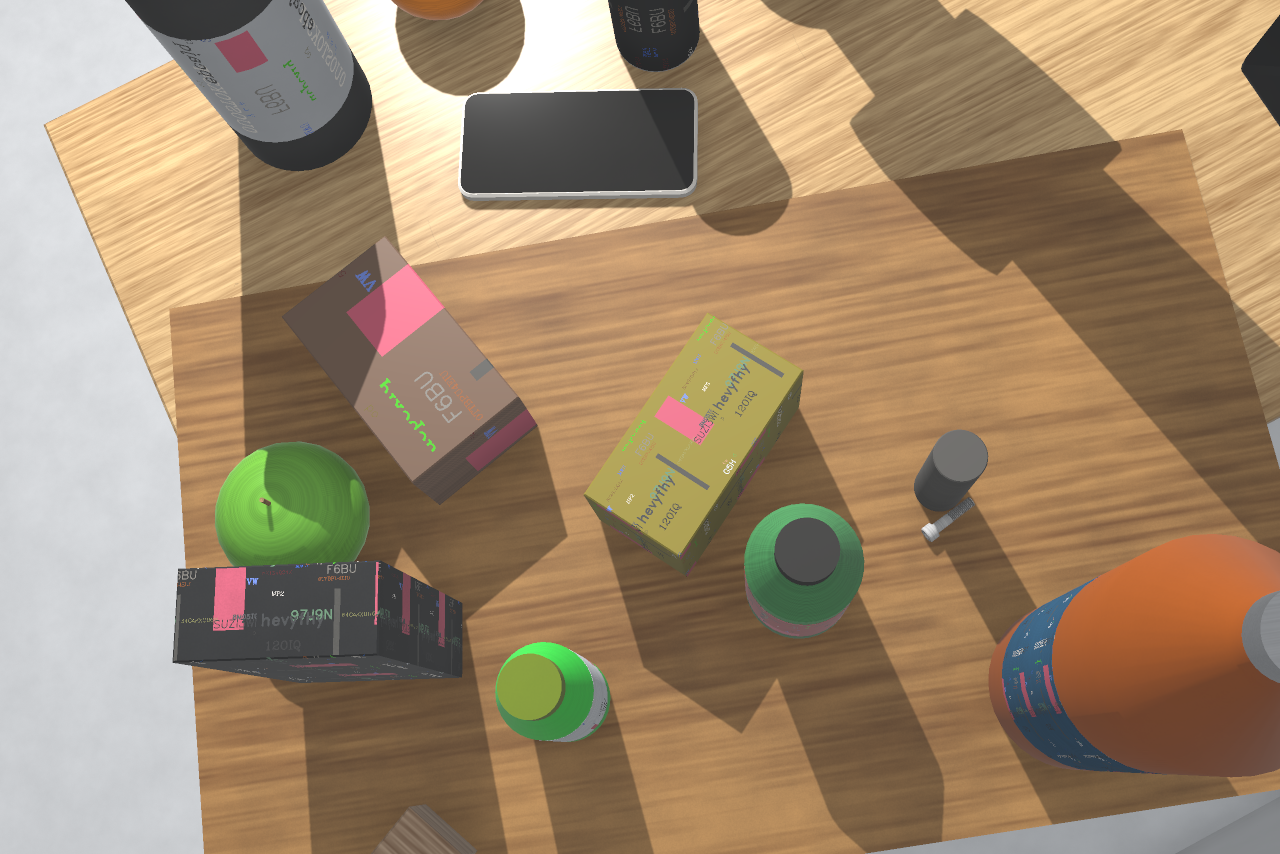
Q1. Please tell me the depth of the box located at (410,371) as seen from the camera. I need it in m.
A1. 0.708 meters.

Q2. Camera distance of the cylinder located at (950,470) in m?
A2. 0.652 meters.

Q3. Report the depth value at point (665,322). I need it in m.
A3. 0.770 meters.

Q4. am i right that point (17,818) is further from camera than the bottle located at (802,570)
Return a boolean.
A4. True

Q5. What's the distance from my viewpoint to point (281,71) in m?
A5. 0.714 meters.

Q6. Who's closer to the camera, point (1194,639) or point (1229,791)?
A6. Point (1194,639).

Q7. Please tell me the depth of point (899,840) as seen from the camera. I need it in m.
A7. 0.688 meters.

